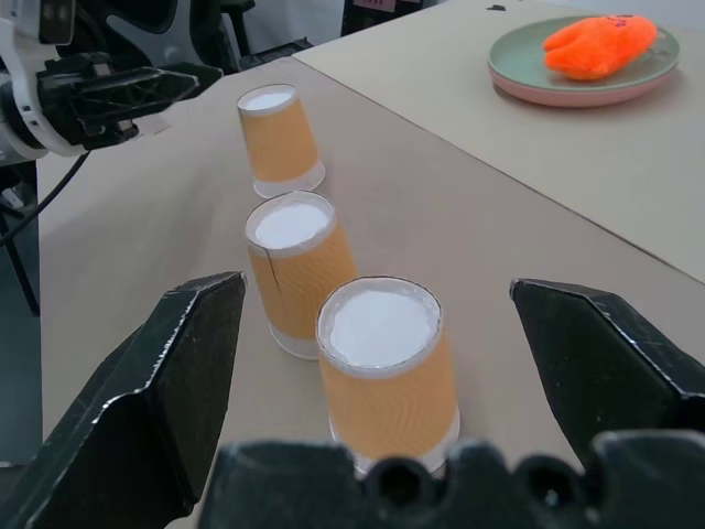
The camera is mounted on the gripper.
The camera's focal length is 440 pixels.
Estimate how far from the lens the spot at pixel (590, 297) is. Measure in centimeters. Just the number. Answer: 7.5
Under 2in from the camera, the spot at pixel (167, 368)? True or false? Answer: false
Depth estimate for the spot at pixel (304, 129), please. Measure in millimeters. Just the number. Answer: 392
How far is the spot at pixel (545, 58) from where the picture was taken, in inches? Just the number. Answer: 18.7
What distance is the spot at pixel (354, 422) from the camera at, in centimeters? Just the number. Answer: 18.9
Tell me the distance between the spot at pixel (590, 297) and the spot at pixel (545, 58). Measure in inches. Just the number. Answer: 19.3
